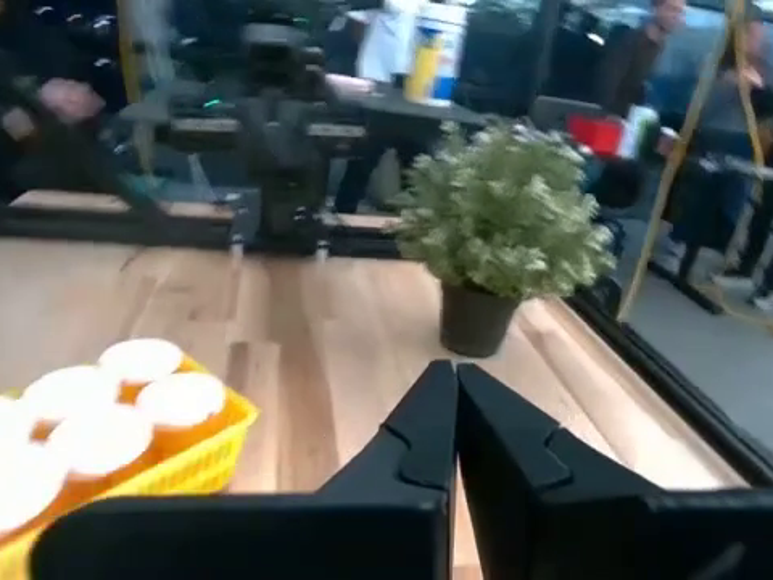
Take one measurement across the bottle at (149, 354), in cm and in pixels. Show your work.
Actual span ~ 4.1 cm
Opposite edges: (118, 376), (170, 341)
Span in pixels = sqrt((170 - 118)**2 + (376 - 341)**2) = 63 px
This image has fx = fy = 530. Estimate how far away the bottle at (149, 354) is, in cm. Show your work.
Distance from the camera = focal length * actual span / span in pixels = 530 * 4.1 / 63 = 34.5 cm
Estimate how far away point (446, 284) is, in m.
0.50
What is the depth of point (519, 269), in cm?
41.9
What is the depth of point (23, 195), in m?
0.67
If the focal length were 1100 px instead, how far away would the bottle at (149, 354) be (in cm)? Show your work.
Distance from the camera = focal length * actual span / span in pixels = 1100 * 4.1 / 63 = 71.6 cm
